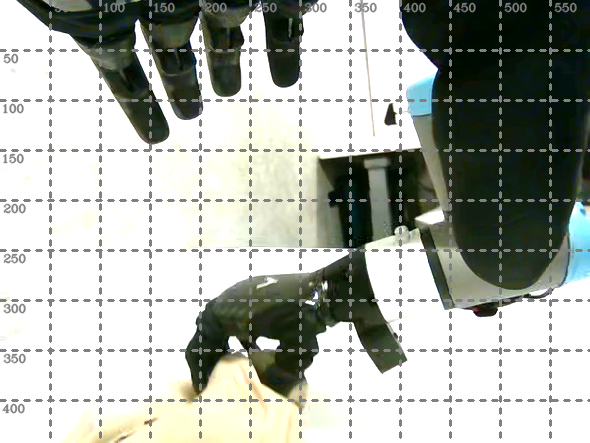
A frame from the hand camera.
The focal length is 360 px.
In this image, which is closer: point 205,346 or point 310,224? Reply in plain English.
Point 205,346 is nearer.
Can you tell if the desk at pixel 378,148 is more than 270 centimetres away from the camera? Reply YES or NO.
NO
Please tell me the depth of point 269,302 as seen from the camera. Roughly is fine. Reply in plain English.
Close to 28 centimetres.
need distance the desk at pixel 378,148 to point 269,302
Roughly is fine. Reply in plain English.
roughly 158 centimetres
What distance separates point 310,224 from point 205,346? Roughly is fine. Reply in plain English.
Looks like 146 centimetres.
